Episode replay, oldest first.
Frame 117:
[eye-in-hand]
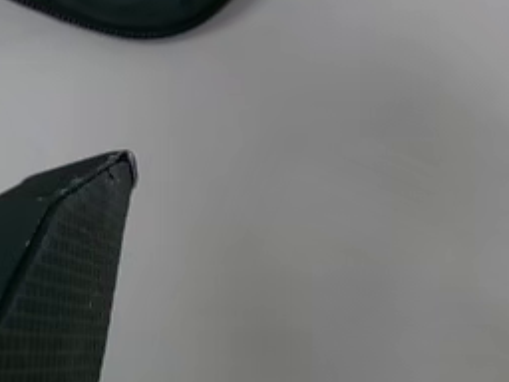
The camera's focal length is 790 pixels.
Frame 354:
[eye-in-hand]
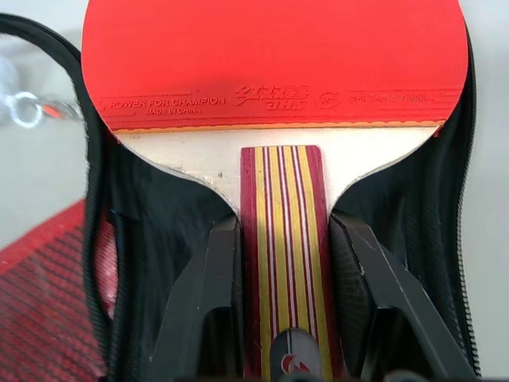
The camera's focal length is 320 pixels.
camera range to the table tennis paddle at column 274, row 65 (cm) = 10.6
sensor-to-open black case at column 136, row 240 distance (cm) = 13.9
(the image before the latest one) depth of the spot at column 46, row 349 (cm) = 7.6
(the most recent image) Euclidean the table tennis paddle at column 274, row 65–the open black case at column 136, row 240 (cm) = 9.3
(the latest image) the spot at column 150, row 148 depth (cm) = 10.2
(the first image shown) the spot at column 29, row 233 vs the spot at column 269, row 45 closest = spot at column 29, row 233
